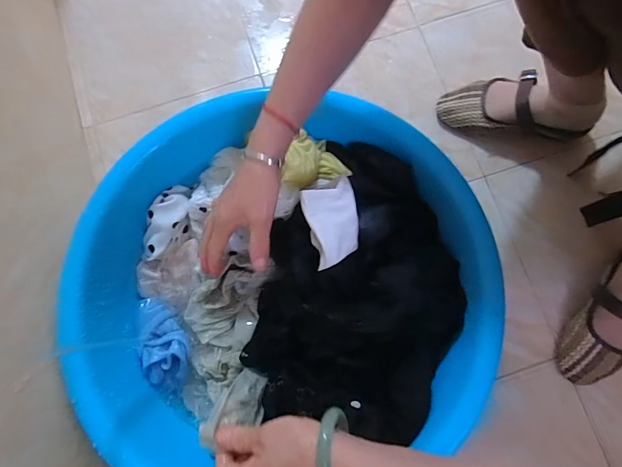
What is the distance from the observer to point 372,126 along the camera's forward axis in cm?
48.1

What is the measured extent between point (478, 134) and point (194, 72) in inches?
19.72

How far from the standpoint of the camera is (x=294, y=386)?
47.0 centimetres

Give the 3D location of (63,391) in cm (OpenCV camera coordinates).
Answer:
(-26.3, 16.9, 41.8)

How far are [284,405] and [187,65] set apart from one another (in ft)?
1.911

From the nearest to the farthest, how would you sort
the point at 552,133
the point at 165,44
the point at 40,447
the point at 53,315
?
1. the point at 40,447
2. the point at 53,315
3. the point at 552,133
4. the point at 165,44

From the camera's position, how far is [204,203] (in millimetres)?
498

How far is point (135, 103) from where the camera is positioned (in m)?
0.664

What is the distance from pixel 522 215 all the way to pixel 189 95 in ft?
1.938

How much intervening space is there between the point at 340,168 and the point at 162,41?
44.2 centimetres

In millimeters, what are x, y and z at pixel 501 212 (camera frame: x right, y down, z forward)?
(307, -33, 601)

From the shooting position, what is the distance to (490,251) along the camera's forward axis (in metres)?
0.437

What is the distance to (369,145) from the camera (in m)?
0.497

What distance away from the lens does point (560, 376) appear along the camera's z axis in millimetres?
543

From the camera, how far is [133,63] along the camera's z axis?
0.681 m

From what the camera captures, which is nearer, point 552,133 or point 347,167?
point 347,167

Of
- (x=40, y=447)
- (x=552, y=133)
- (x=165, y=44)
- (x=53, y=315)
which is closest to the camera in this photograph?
(x=40, y=447)

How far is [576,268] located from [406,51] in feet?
1.478

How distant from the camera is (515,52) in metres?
0.668

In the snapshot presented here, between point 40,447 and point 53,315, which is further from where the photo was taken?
point 53,315

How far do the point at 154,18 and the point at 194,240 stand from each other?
1.502ft

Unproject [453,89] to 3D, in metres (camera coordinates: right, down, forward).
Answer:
(0.250, -0.251, 0.657)

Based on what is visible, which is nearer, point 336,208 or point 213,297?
point 336,208
